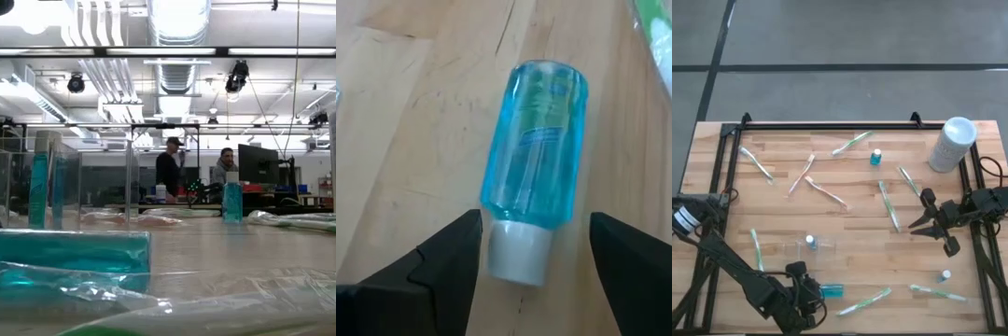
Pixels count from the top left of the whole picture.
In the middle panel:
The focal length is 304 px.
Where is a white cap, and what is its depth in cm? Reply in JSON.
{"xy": [515, 252], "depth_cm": 10.6}
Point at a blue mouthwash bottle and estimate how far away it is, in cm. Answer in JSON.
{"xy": [533, 140], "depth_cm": 11.4}
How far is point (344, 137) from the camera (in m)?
0.138
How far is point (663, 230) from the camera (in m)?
0.122
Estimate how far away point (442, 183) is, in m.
0.130
